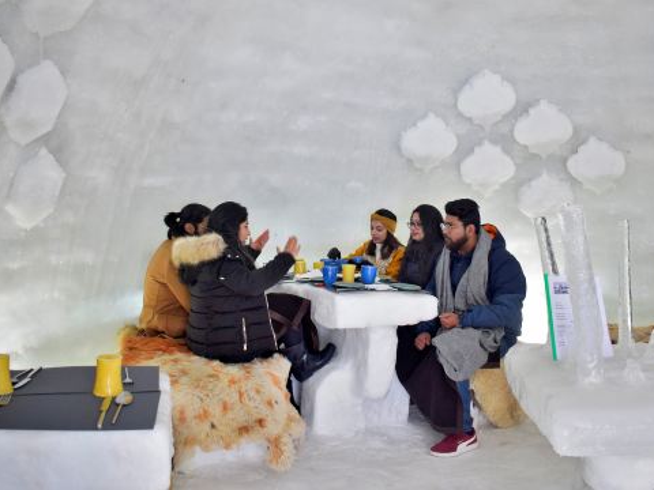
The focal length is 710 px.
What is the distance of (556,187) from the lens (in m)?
5.80

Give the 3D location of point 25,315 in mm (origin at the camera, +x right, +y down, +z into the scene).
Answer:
(-1979, 461, 4782)

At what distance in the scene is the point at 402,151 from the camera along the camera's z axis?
229 inches

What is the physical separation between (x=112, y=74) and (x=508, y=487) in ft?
12.3

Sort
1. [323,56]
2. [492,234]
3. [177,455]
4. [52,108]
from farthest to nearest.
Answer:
[323,56], [52,108], [492,234], [177,455]

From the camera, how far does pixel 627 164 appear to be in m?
5.70

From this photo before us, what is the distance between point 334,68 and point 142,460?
4.47m

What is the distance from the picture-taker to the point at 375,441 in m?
3.42

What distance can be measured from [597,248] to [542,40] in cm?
177

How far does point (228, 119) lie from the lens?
5.49m

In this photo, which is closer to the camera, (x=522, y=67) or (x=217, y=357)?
(x=217, y=357)

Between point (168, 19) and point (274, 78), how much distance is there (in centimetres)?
89

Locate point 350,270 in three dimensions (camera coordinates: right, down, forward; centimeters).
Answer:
(12, 13, 359)

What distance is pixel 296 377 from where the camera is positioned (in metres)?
3.79

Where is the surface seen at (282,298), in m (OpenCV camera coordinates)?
(-0.24, 0.30, 3.97)

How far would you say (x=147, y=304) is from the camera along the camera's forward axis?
12.5ft

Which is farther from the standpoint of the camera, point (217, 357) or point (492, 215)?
point (492, 215)

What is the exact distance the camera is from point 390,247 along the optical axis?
4785mm

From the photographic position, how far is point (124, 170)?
517 centimetres

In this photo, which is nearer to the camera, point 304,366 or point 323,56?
point 304,366

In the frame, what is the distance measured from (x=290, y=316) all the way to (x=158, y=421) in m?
2.18

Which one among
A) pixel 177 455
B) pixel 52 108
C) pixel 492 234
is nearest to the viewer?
pixel 177 455

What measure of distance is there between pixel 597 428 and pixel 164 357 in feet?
6.41
